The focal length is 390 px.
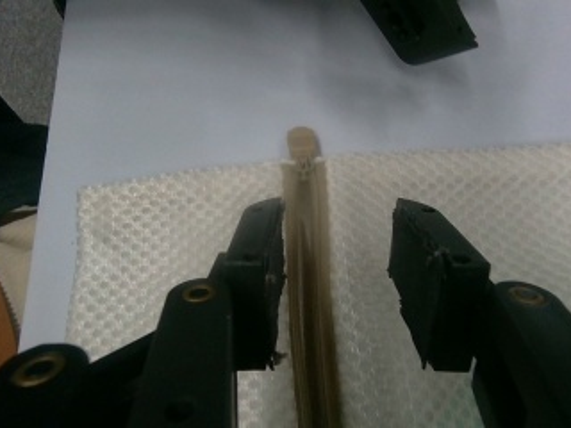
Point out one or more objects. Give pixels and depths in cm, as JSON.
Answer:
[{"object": "beige zipper", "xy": [306, 195], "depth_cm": 14.1}]

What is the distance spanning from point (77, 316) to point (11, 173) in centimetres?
22.8

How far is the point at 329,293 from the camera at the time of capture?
0.129 m

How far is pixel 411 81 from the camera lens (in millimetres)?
157

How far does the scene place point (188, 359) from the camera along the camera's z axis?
5.6cm

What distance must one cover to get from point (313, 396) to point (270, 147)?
0.294 feet

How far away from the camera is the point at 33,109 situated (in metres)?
0.874

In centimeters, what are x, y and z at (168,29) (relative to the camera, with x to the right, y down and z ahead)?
(-5.1, -8.1, 17.2)

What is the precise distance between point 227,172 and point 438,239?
0.288 feet

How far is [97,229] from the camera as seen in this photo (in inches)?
5.57

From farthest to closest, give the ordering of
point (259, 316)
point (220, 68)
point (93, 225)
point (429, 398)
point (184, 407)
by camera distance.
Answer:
1. point (220, 68)
2. point (93, 225)
3. point (429, 398)
4. point (259, 316)
5. point (184, 407)

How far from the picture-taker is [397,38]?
0.143 m

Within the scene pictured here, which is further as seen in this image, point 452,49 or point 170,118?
point 170,118

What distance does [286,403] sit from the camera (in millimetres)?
120

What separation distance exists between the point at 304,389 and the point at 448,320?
64mm

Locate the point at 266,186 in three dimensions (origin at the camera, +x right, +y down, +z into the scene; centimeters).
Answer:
(-0.7, -1.0, 14.3)

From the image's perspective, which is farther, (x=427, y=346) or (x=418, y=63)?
(x=418, y=63)

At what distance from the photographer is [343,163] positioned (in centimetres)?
14.5
